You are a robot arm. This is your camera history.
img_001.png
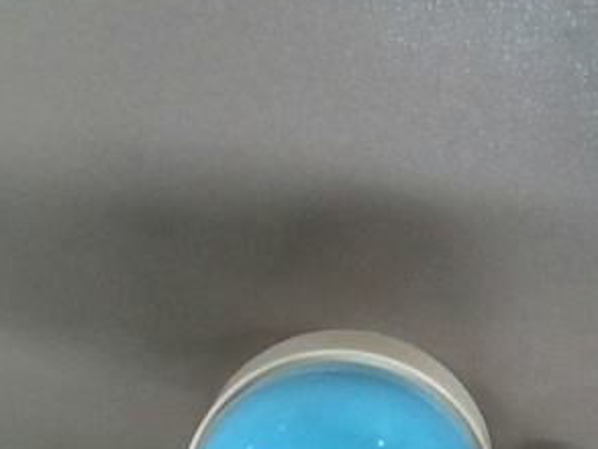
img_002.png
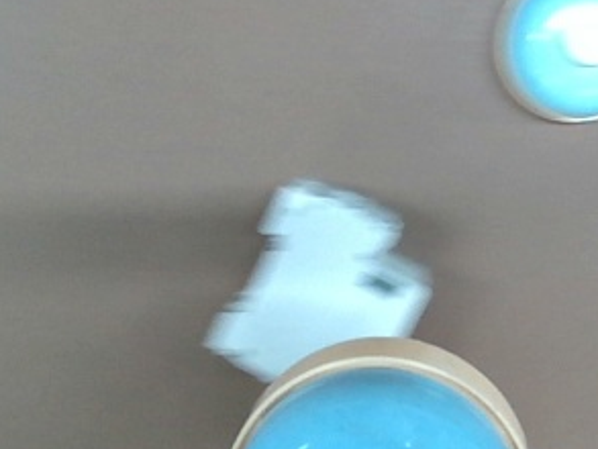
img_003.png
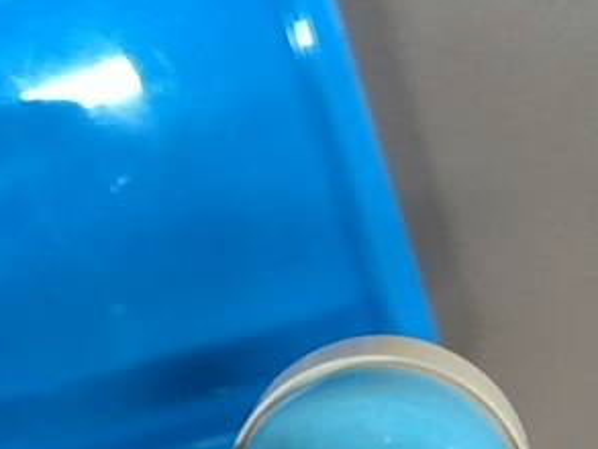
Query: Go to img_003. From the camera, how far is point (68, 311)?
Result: Maybe 40.6 centimetres.
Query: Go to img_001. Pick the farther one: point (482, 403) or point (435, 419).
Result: Point (482, 403) is more distant.
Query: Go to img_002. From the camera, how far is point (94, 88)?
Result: Estimated at 35.1 centimetres.
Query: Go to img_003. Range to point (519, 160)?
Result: 34.7 centimetres, roughly.
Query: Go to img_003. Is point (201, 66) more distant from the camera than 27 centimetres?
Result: Yes
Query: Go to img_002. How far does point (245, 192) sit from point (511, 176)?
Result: ~11.4 centimetres
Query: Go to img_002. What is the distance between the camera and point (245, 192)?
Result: Roughly 34.8 centimetres.
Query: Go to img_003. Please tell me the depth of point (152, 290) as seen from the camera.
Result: Depth: 39.5 centimetres.
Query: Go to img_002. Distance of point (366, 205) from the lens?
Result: Somewhere near 32.9 centimetres.
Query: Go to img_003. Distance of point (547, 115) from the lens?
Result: That's 34.0 centimetres.
